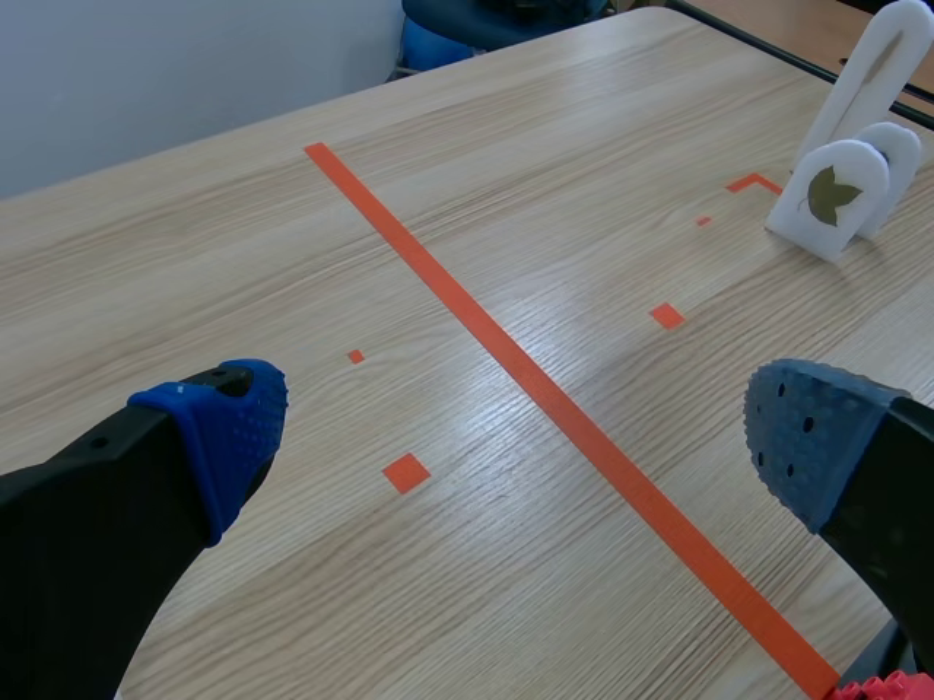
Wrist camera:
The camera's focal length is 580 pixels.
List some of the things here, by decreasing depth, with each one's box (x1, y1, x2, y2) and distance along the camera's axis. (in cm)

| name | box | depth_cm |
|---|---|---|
| orange tape square | [651, 303, 684, 330] | 41.3 |
| orange tape square | [384, 454, 431, 494] | 33.1 |
| orange tape strip | [305, 143, 839, 700] | 27.9 |

